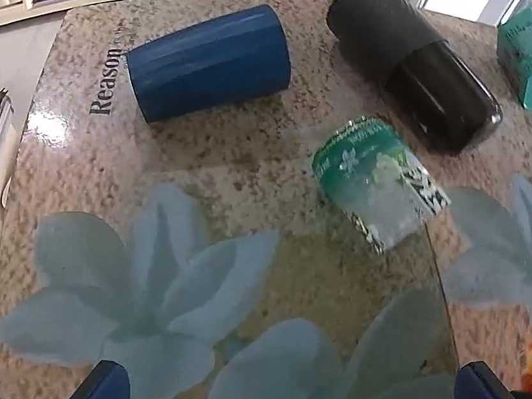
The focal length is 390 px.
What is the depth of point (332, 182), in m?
0.247
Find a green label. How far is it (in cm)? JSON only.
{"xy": [380, 184], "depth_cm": 22.8}
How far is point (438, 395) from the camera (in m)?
0.245
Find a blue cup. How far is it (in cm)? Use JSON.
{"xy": [211, 62], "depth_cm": 24.8}
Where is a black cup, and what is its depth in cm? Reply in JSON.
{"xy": [417, 62], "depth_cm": 27.8}
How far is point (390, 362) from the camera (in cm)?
24.8
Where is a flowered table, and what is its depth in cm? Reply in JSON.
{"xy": [154, 275], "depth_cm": 24.2}
